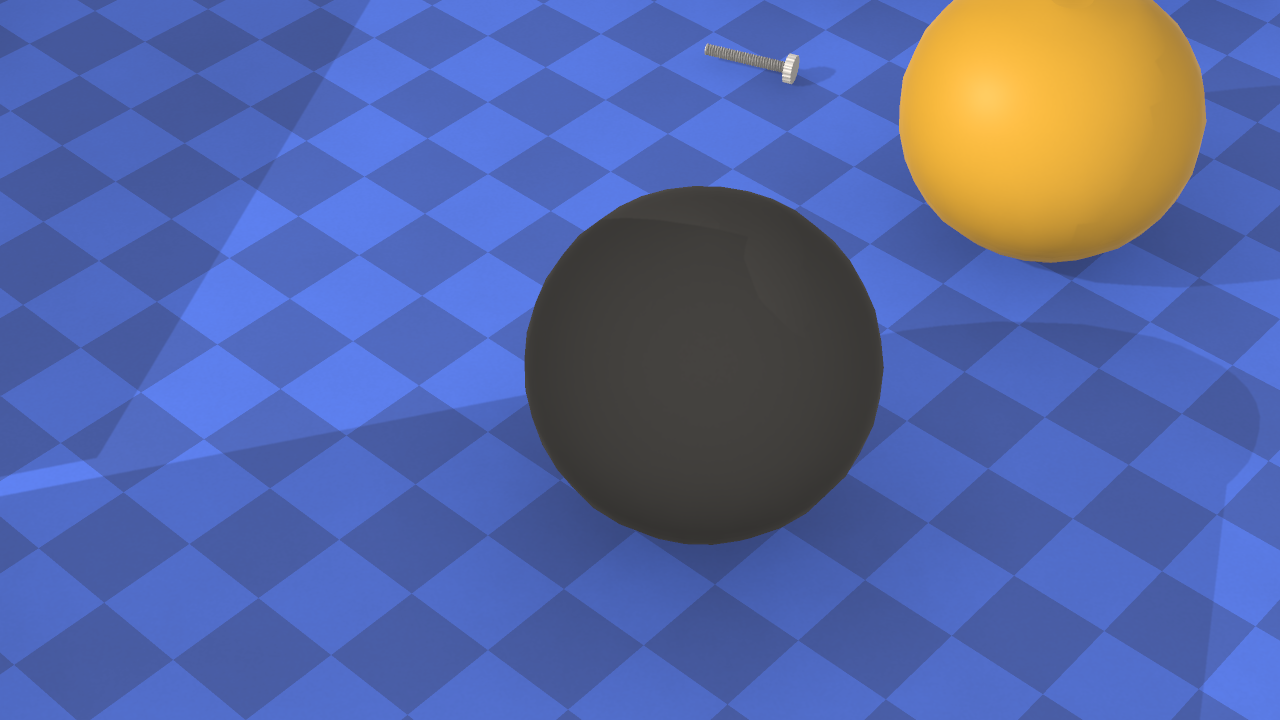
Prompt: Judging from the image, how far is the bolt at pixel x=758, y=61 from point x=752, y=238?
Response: Approximately 15.7 cm.

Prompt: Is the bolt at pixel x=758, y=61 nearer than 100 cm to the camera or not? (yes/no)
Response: yes

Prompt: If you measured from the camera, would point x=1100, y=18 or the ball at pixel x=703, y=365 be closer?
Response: Pretty sure it's the ball at pixel x=703, y=365.

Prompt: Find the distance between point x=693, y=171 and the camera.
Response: Point x=693, y=171 sits about 49.5 cm away.

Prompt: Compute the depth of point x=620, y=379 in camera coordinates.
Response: About 36.7 cm from the camera.

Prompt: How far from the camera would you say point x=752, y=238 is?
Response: Approximately 37.3 cm.

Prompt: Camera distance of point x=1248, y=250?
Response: Looks like 47.7 cm.

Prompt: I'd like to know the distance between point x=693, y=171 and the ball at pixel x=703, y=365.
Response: Estimated: 13.9 cm.

